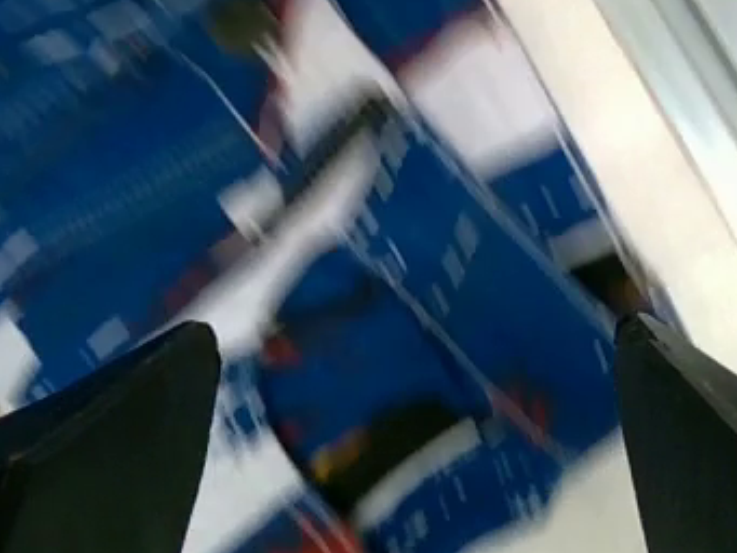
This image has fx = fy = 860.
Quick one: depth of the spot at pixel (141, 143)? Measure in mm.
245 mm
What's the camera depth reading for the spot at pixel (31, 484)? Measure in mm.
86 mm
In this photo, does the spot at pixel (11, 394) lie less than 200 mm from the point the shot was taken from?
no
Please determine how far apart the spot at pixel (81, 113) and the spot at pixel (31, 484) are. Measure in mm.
178 mm
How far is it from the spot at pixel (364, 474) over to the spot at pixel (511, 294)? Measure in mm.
72 mm
